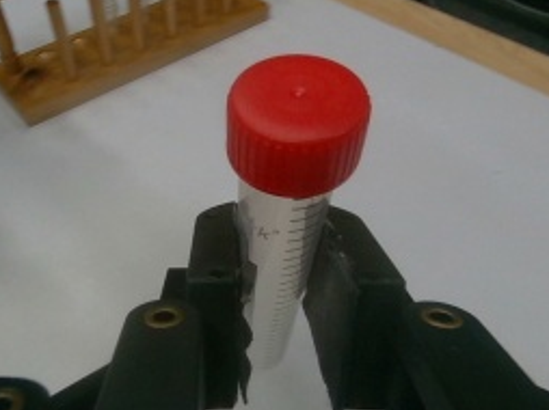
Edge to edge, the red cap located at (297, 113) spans 2 cm.
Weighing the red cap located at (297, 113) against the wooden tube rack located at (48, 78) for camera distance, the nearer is the red cap.
